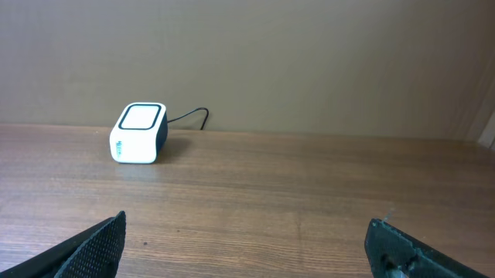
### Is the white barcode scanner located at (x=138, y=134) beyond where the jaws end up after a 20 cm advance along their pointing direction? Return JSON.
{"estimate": true}

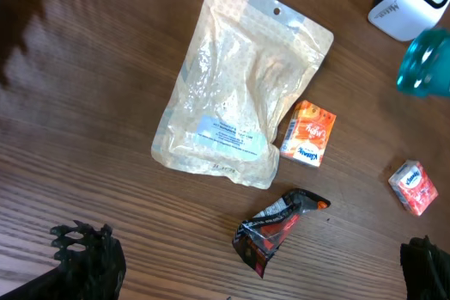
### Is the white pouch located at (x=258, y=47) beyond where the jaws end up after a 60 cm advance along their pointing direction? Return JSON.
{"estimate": false}

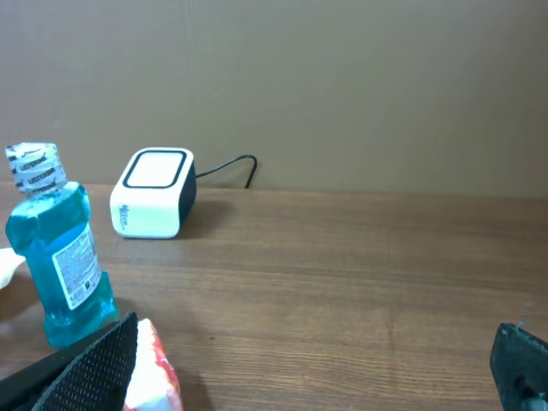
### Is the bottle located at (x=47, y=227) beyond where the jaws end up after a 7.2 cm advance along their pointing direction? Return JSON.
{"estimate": true}

